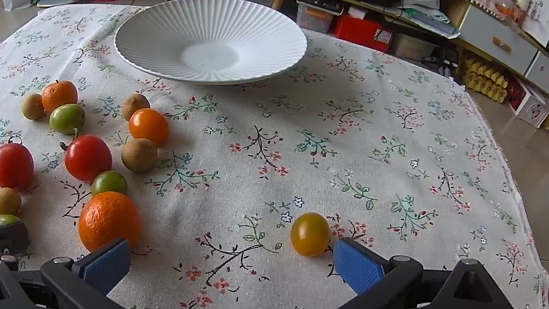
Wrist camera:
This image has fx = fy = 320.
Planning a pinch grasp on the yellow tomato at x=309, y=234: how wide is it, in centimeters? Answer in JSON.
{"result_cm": 2.9}
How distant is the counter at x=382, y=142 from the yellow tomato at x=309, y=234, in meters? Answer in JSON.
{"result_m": 0.155}
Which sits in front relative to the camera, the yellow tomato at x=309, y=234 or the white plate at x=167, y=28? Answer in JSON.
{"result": "yellow tomato"}
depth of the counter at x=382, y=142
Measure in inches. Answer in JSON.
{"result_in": 11.7}
